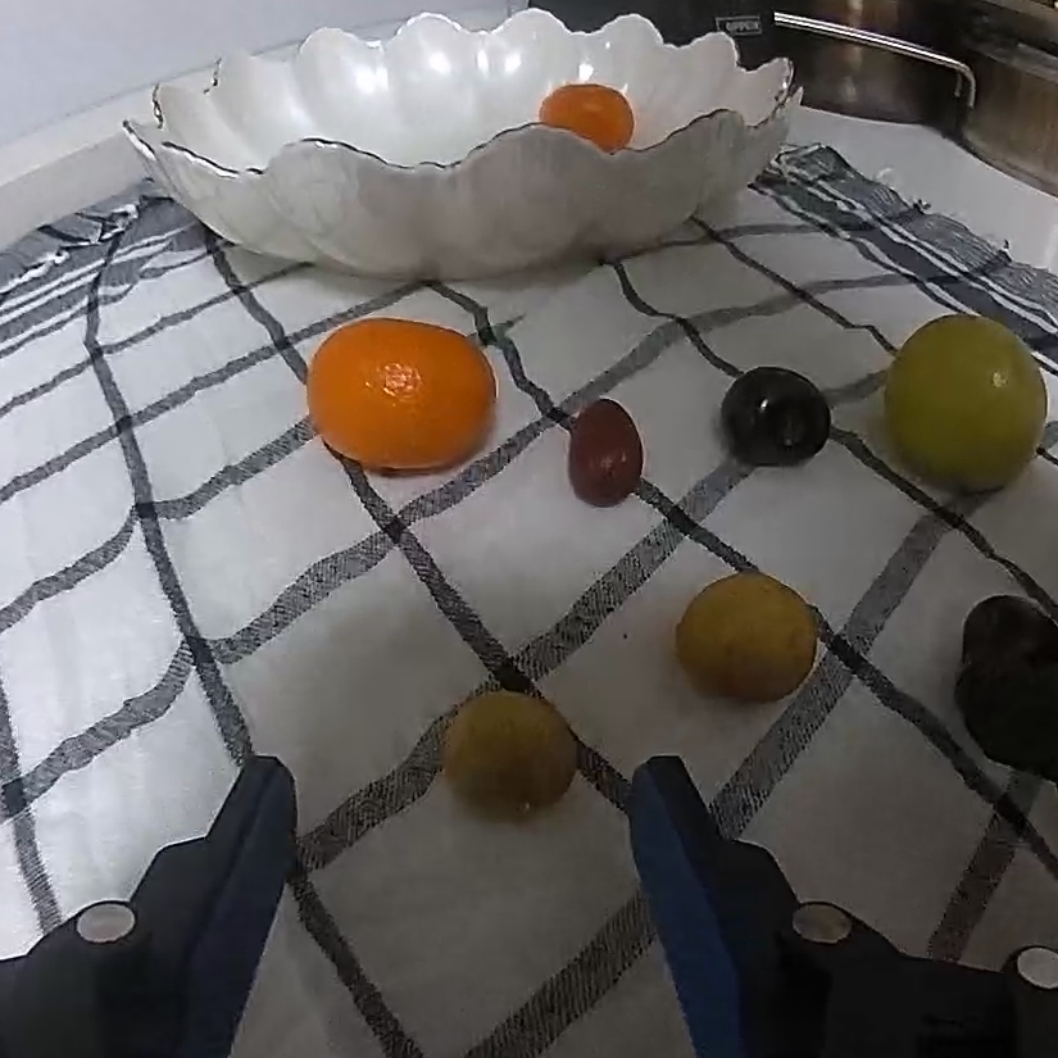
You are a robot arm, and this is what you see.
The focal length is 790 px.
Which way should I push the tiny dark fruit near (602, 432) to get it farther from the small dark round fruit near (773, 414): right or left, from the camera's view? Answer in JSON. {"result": "left"}
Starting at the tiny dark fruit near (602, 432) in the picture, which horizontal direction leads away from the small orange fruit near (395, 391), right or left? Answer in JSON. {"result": "right"}
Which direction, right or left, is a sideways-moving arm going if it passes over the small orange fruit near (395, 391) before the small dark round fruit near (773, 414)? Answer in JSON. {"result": "right"}
